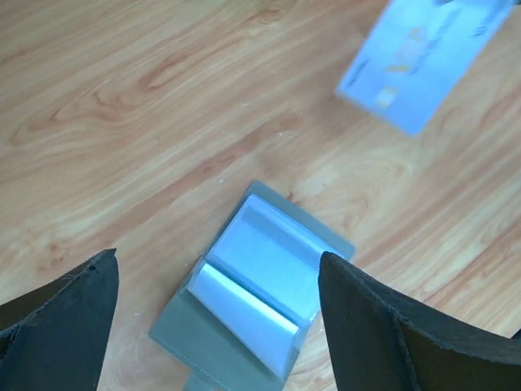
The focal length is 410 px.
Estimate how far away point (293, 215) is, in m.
0.341
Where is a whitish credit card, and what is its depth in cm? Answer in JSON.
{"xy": [431, 35], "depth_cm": 21.4}
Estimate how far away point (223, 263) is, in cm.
31.6
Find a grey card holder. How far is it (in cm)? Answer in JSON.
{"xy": [232, 325], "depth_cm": 29.9}
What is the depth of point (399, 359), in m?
0.082
